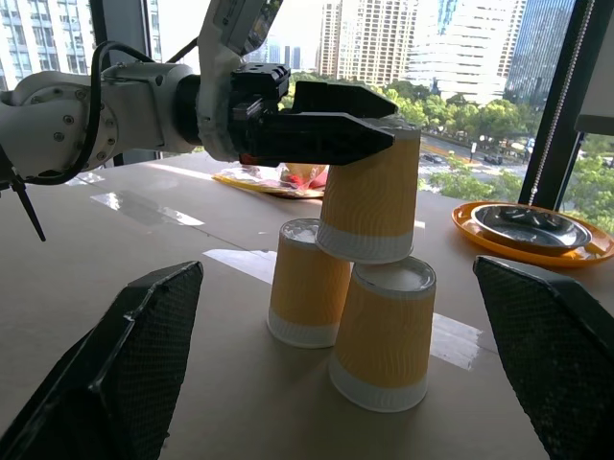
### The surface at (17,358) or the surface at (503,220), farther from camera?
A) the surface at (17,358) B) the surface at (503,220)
B) the surface at (503,220)

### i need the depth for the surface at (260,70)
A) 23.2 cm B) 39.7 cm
A) 23.2 cm

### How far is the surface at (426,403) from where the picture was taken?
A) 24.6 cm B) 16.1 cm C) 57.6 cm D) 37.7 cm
A) 24.6 cm

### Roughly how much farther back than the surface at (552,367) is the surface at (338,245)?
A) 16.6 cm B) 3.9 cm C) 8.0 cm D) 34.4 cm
A) 16.6 cm

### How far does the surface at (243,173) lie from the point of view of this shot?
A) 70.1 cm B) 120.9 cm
A) 70.1 cm

